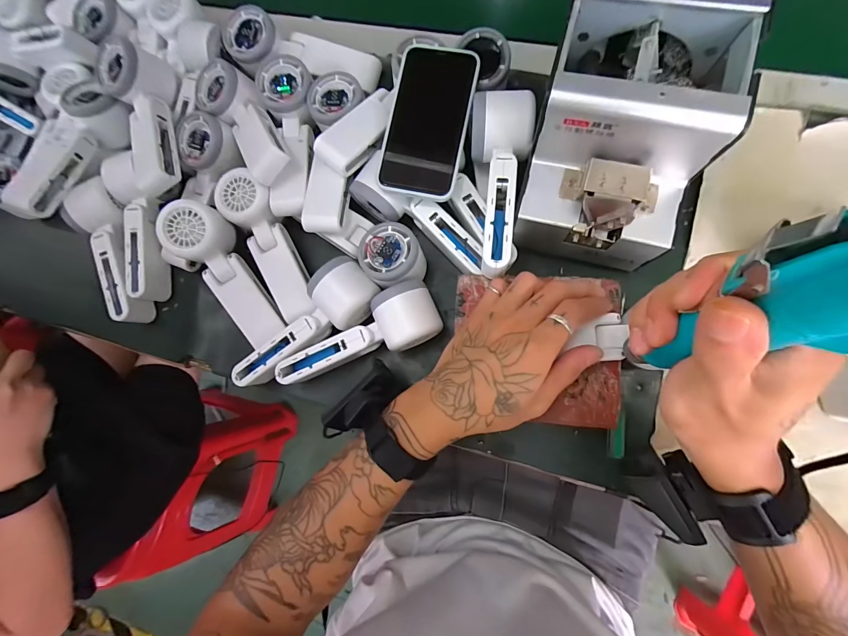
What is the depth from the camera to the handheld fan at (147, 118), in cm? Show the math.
Edge pixels: (113, 36), (169, 190)
Real size parallel to the image plane ≈ 17.6 cm
Apparent size = √((169 − 113)² + (190 − 36)²) = 164 px
Focal length ≈ 370 px
Distance = focal length × real size ÷ apparent size = 370 × 17.6 ÷ 164 = 39.7 cm
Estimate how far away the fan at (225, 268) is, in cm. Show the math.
Edge pixels: (165, 204), (281, 331)
Real size parallel to the image plane ≈ 17.6 cm
Apparent size = √((281 − 165)² + (331 − 204)²) = 172 px
Distance = focal length × real size ÷ apparent size = 370 × 17.6 ÷ 172 = 37.9 cm
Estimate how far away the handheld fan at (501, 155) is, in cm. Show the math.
Edge pixels: (503, 89), (503, 273)
Real size parallel to the image plane ≈ 16.4 cm
Apparent size = 273 − 89 = 184 px
Distance = focal length × real size ÷ apparent size = 370 × 16.4 ÷ 184 = 33.0 cm
